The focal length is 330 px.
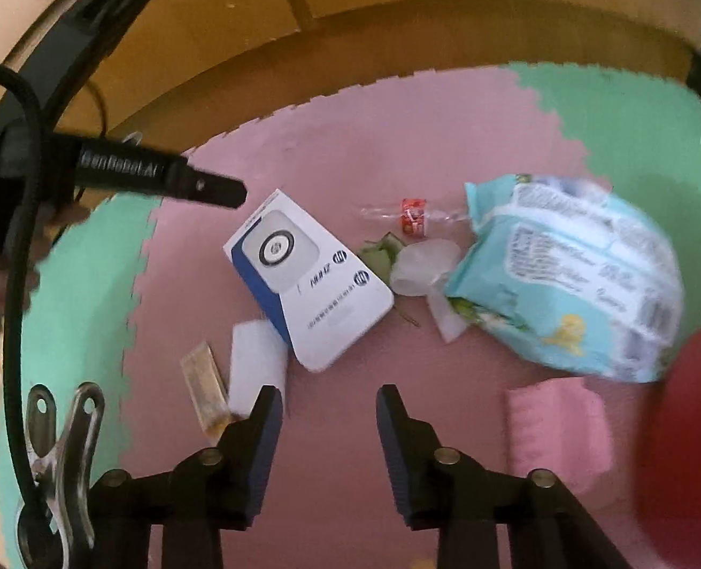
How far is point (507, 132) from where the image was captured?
31.4 cm

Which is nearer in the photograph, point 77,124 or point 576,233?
point 576,233

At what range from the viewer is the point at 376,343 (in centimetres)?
24.4

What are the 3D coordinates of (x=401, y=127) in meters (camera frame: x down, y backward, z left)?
(-0.183, -0.350, -0.061)

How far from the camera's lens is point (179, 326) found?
300mm

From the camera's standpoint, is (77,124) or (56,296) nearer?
(77,124)

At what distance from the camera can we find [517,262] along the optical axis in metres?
0.197

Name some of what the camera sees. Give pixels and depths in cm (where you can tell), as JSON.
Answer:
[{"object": "greenish scrap", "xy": [382, 253], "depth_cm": 26.0}, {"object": "red label", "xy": [414, 213], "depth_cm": 26.4}, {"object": "red bin", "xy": [700, 432]}, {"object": "crumpled white wrapper", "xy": [419, 269], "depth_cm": 23.4}, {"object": "light blue wipes pack", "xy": [571, 282], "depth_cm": 18.3}, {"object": "black cable", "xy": [18, 272]}]

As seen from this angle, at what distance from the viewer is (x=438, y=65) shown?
0.400m

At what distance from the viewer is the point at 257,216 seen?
27.9cm

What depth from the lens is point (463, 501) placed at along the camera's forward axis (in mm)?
59

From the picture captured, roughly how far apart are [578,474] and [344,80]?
524mm

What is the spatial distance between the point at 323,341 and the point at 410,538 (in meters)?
0.153

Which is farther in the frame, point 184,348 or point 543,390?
point 184,348

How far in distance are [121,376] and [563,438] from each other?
41.4 cm

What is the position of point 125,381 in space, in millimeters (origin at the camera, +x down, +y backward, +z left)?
(103, -289, 246)

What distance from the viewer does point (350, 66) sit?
395mm

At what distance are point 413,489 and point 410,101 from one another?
16.62 inches
